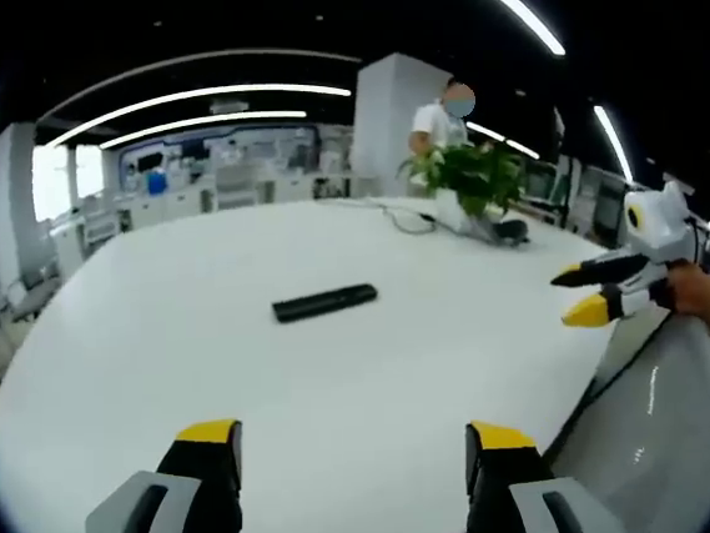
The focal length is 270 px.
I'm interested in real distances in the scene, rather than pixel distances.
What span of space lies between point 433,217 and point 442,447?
86.1cm

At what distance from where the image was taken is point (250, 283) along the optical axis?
1.361 ft

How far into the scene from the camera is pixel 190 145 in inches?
137.08

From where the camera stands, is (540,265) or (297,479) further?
(540,265)

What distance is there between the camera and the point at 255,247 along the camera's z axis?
57.7cm

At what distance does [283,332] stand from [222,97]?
4.982 meters

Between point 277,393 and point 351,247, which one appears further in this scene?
point 351,247

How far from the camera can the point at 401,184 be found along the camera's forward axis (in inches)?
117.65

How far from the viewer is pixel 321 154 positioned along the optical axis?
12.811 ft

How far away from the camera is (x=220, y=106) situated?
357.8 cm

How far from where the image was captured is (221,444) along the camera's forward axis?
6.5 cm

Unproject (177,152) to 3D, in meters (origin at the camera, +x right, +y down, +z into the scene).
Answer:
(-2.952, -1.991, 3.423)

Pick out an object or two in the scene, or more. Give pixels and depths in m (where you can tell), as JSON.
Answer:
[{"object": "cable", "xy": [427, 216]}, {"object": "person", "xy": [443, 117]}, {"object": "large white table", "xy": [194, 357], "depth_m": 0.246}, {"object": "potted green plant", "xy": [474, 176], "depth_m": 0.655}, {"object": "slim black remote control", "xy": [325, 302], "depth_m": 0.354}]

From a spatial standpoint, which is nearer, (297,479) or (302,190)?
(297,479)

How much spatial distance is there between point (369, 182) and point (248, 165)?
62.94 inches

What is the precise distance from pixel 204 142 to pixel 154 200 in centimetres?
214.1

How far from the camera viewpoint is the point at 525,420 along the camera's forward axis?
182 mm

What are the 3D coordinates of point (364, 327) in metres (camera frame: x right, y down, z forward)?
(0.012, 0.075, 0.320)
